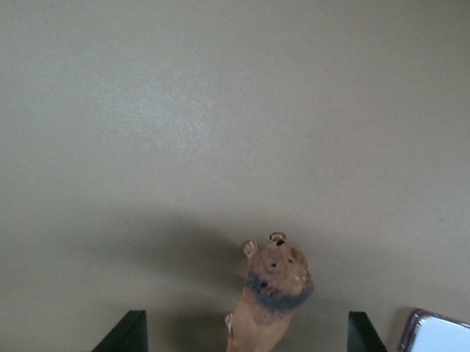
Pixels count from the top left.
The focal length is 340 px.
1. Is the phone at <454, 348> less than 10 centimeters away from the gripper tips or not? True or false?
False.
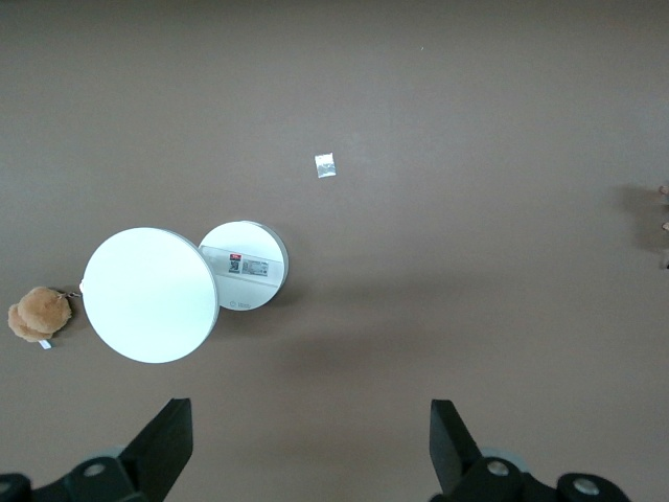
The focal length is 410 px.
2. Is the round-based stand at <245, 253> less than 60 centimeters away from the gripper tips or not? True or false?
True.
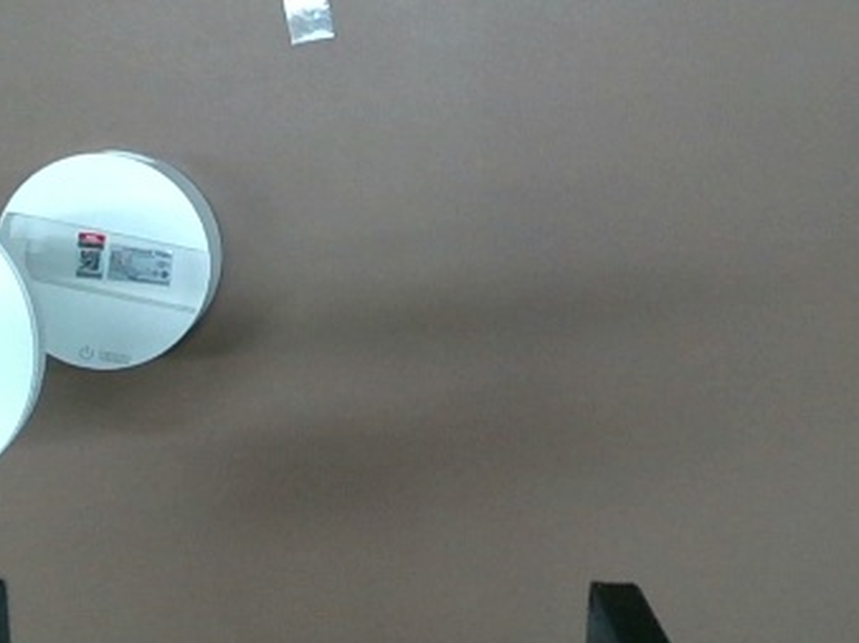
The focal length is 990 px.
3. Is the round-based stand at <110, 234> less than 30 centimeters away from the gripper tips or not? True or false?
False.
